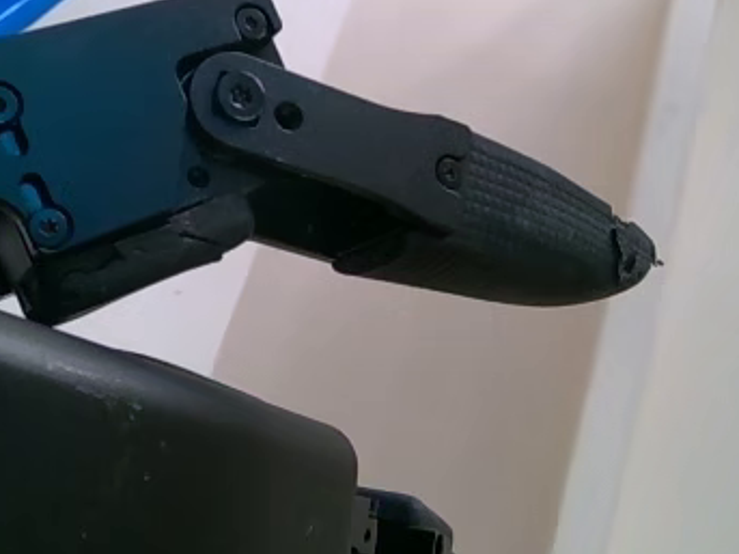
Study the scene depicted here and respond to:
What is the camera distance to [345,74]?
1.005m

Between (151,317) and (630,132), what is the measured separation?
603 millimetres

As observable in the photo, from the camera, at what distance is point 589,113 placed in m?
0.924

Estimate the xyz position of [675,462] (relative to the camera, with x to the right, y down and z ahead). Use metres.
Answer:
(0.288, 0.174, 0.841)

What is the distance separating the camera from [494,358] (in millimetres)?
846

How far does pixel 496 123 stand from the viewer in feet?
3.110

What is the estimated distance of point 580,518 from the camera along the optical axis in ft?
2.033

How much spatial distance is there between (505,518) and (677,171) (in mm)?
353

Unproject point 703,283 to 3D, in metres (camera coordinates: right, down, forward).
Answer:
(0.329, 0.005, 0.868)

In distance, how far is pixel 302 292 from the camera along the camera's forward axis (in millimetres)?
905

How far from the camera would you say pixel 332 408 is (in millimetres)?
877

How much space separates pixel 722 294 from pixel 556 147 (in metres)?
0.222

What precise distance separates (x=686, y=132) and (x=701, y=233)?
0.669ft

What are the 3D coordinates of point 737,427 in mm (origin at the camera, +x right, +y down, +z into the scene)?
(344, 140, 835)

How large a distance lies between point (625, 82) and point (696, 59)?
8.09 inches

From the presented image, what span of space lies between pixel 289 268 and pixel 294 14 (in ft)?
1.253

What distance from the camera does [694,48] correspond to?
0.721 meters

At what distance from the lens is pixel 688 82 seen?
71.4 centimetres
